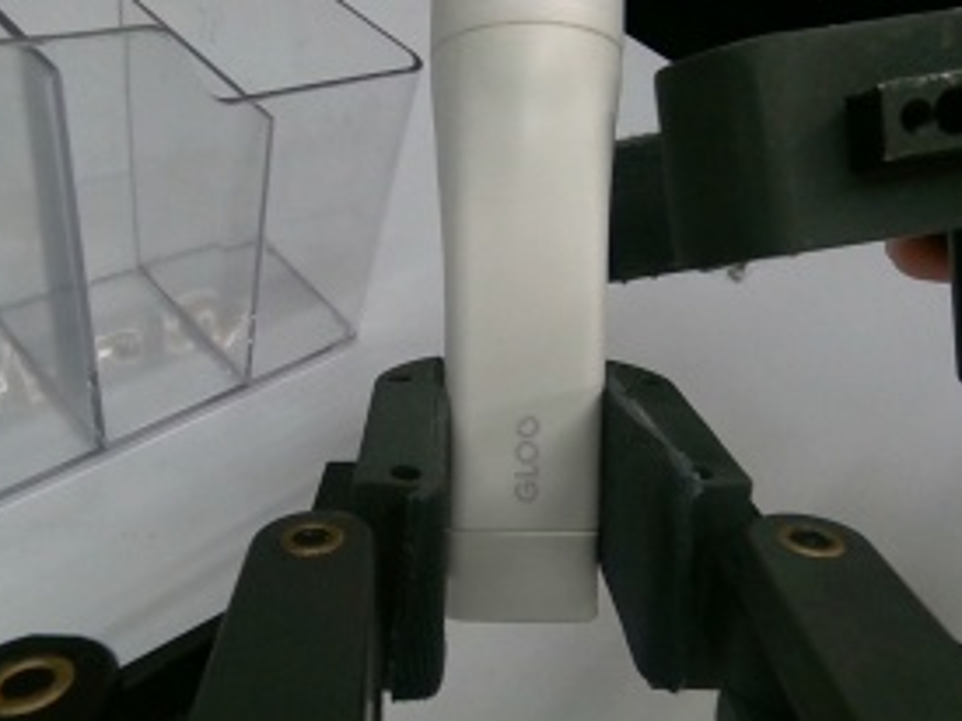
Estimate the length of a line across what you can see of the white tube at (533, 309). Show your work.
Actual span ≈ 1.8 cm
Edges: (449, 309), (599, 309)
Apparent span = 599 - 449 = 150 px
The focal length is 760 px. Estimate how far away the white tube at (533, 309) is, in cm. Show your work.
Depth = focal length * actual span / apparent span = 760 * 1.8 / 150 = 9.1 cm
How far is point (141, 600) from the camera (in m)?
0.162
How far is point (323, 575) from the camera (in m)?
0.067
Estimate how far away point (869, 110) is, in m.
0.077
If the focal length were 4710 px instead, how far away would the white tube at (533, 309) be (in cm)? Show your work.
Depth = focal length * actual span / apparent span = 4710 * 1.8 / 150 = 56.5 cm
